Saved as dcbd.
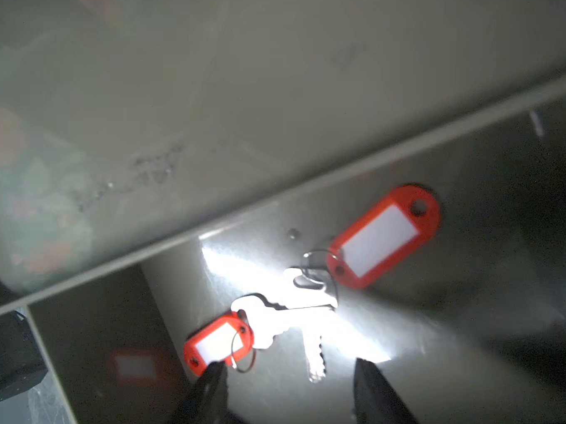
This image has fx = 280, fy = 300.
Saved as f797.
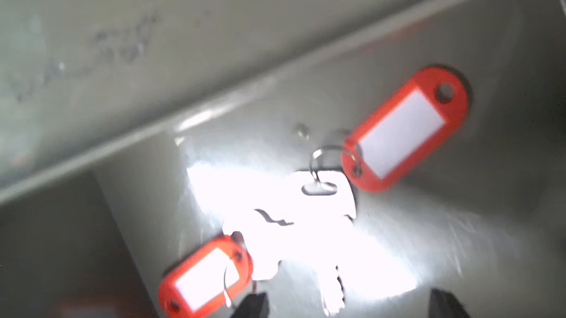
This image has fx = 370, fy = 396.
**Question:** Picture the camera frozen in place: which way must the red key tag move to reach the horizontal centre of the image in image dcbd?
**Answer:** Left

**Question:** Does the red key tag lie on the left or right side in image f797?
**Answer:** Right

